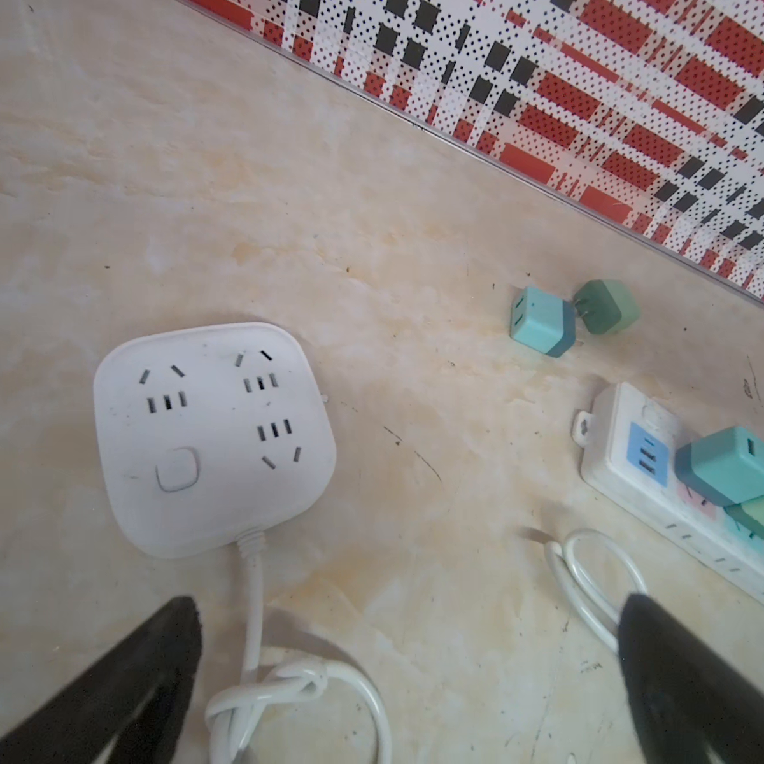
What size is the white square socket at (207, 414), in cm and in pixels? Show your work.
Actual size ≈ 10.0 cm
Edges: (186, 329), (239, 538)
Size in pixels = √((239 − 186)² + (538 − 329)²) = 216 px
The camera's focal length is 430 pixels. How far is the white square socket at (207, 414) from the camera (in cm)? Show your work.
Depth = focal length × actual size / size in pixels = 430 × 10.0 / 216 = 19.9 cm
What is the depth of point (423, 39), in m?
0.436
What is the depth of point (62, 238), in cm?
24.7
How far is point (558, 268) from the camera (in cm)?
41.8
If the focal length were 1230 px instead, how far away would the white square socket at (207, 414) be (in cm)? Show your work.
Depth = focal length × actual size / size in pixels = 1230 × 10.0 / 216 = 56.9 cm
